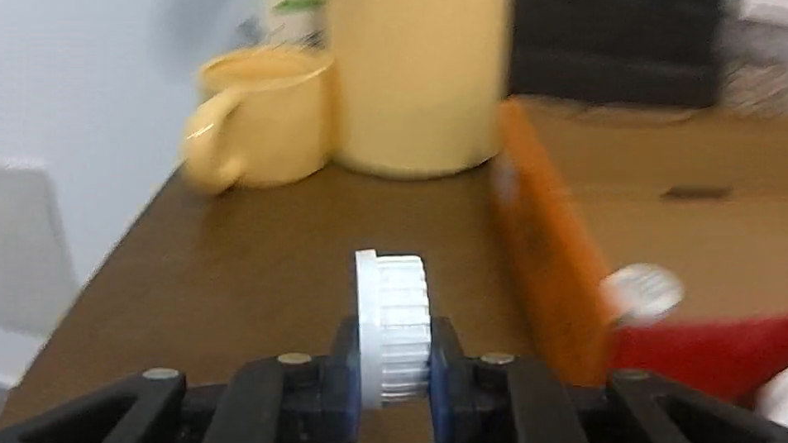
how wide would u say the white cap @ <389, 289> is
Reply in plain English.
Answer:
Approximately 15 mm.
